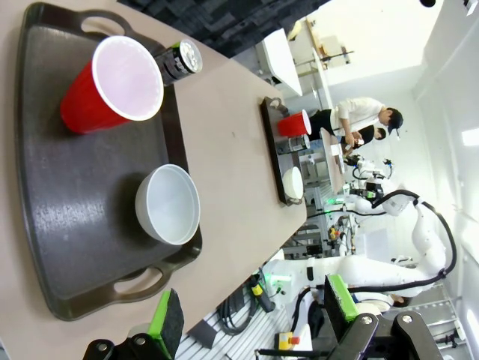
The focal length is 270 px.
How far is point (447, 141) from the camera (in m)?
3.372
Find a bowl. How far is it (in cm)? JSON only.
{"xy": [168, 205], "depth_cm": 42.3}
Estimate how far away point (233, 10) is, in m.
0.597
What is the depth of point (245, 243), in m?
0.691
